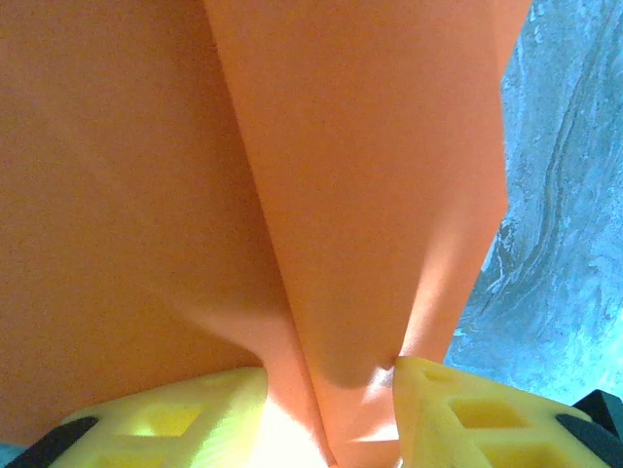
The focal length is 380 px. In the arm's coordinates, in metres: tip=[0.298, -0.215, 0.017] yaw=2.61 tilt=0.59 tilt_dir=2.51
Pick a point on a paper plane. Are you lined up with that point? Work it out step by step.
Paper plane: pixel (349, 196)
Going straight down, the gripper lands at: (321, 378)
Gap right in the image ≈ 0.005 m
Gap up in the image ≈ 0.048 m
Image right, in the arm's axes = (cos(yaw), sin(yaw)) = (cos(2.61), sin(2.61)) = (-0.862, 0.507)
Image up, in the arm's axes = (-sin(yaw), cos(yaw)) = (-0.507, -0.862)
Move = gap right × image right + gap up × image up = 0.005 × (-0.862, 0.507) + 0.048 × (-0.507, -0.862) = (-0.029, -0.039) m
Target = tip + move = (0.298, -0.215) + (-0.029, -0.039) = (0.269, -0.254) m
Distance to move = √((-0.029)² + (-0.039)²) = 0.049 m
Lined up (within 0.02 m)? 0.049 ≥ 0.02, so no
